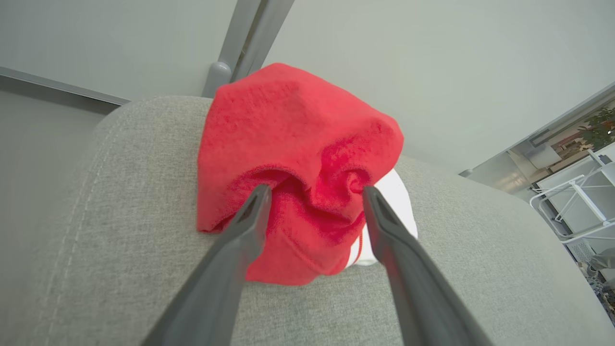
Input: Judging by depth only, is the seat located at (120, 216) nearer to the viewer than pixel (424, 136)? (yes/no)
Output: yes
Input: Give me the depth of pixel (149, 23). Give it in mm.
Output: 361 mm, roughly.
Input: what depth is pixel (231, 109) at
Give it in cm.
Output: It's 13 cm away.
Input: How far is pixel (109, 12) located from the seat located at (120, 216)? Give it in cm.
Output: Estimated: 40 cm.
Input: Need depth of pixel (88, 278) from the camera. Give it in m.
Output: About 0.10 m from the camera.
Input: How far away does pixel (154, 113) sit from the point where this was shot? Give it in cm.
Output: Roughly 16 cm from the viewpoint.
